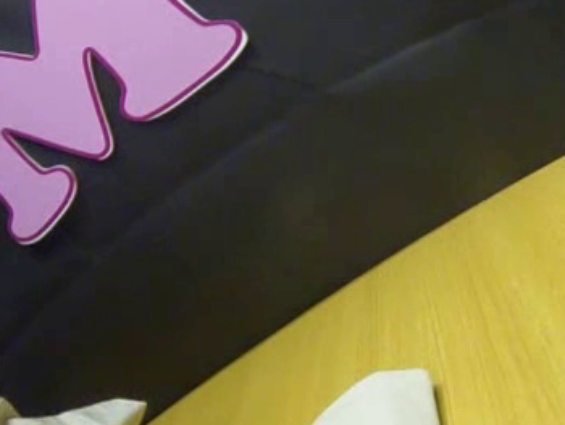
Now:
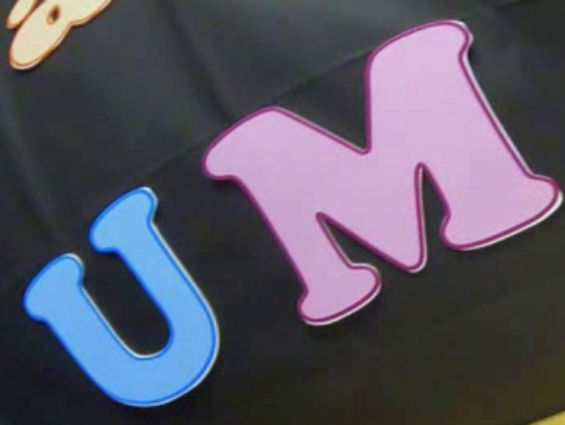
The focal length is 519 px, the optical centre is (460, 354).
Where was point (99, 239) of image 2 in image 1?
out of view
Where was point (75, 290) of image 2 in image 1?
out of view
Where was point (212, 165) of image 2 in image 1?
out of view
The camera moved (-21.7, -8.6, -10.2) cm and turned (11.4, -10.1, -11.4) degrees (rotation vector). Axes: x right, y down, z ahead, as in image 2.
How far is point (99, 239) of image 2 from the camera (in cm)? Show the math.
Same point in image 1: out of view, so can't triangulate
Depth by eye ≈ 55.1 cm
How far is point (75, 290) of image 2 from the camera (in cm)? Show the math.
Same point in image 1: out of view, so can't triangulate
Depth by eye ≈ 58.3 cm
